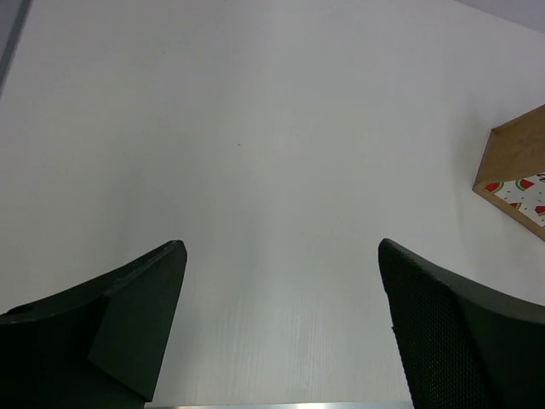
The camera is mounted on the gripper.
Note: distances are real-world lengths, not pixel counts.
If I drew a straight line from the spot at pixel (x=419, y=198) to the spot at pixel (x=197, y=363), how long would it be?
372 mm.

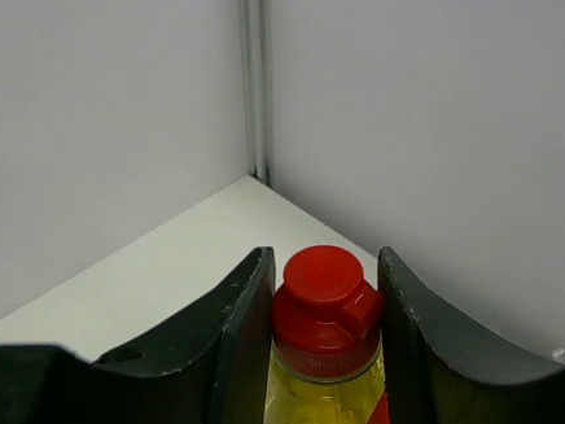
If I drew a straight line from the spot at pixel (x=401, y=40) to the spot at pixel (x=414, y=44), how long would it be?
17 mm.

